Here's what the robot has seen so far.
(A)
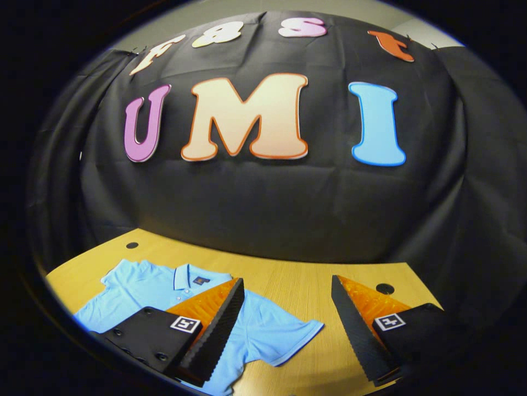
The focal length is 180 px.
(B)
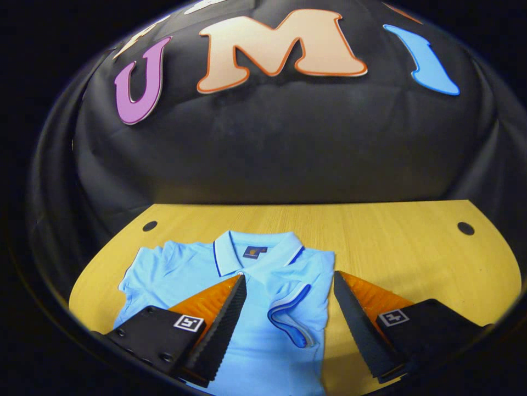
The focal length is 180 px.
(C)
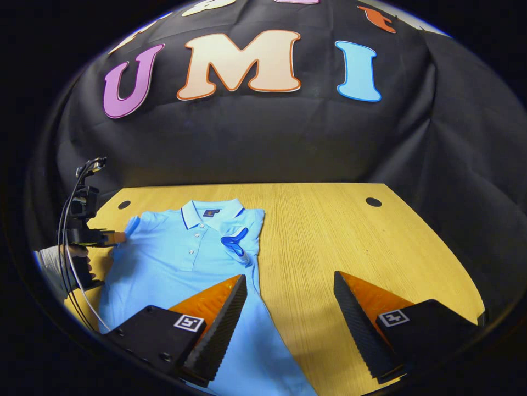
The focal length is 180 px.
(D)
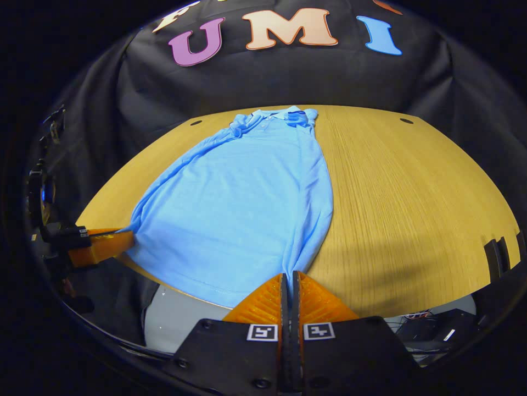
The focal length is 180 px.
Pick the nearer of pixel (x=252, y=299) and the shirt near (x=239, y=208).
Pixel (x=252, y=299)
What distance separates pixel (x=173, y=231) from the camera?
About 22.4 cm
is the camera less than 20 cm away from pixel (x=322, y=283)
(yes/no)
Yes
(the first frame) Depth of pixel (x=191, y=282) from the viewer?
About 38.7 cm
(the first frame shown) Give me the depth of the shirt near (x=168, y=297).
About 30.5 cm
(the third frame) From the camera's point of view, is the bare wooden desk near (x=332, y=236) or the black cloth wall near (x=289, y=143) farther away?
The black cloth wall
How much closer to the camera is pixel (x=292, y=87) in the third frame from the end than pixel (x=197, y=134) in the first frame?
17.8 cm
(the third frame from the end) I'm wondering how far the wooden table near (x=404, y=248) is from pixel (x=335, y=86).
About 37.4 cm
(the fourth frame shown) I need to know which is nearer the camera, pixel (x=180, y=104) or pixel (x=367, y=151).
Pixel (x=367, y=151)
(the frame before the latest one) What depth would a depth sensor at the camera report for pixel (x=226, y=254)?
About 32.4 cm
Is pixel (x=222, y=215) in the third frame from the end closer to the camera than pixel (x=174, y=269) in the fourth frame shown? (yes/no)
No
